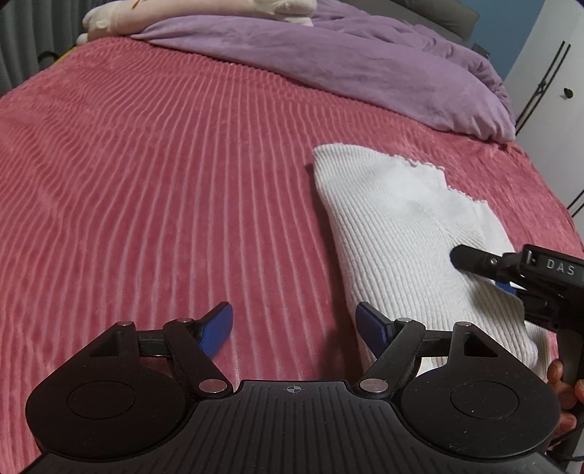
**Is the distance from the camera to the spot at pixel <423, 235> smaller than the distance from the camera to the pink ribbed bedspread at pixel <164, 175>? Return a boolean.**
True

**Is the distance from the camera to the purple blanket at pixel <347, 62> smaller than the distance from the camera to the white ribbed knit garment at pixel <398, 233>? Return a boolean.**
False

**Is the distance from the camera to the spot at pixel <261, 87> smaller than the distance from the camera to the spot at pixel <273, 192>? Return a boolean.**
False

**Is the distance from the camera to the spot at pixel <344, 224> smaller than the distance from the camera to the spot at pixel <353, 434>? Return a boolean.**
False

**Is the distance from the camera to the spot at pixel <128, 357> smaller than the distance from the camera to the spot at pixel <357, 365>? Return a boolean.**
True

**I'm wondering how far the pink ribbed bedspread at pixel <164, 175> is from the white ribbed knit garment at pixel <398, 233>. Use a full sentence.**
Taking depth into account, the white ribbed knit garment at pixel <398, 233> and the pink ribbed bedspread at pixel <164, 175> are 8.1 inches apart.

